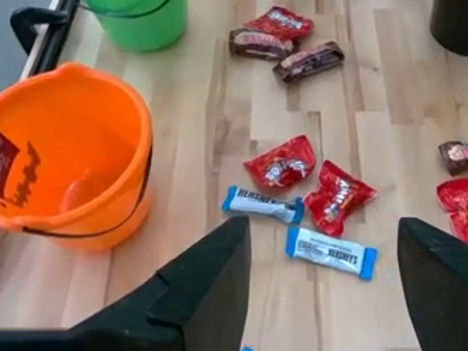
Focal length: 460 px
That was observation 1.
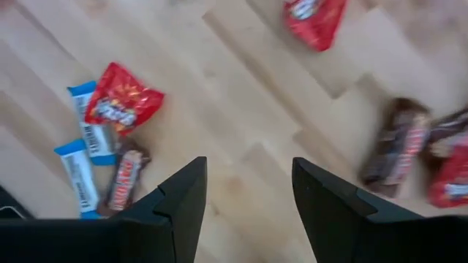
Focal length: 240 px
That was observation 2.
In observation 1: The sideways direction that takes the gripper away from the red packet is left.
